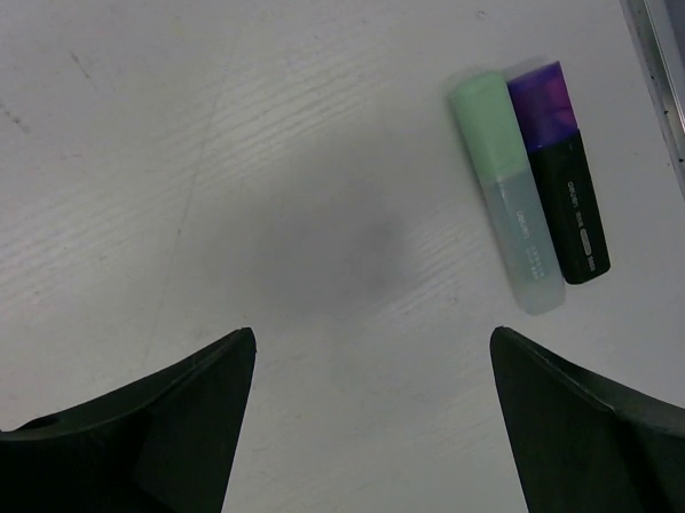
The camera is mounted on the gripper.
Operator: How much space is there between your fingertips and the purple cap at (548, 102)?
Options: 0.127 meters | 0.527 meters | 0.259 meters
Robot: 0.127 meters
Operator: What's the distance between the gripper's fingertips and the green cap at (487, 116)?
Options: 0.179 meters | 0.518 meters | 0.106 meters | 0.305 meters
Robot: 0.106 meters
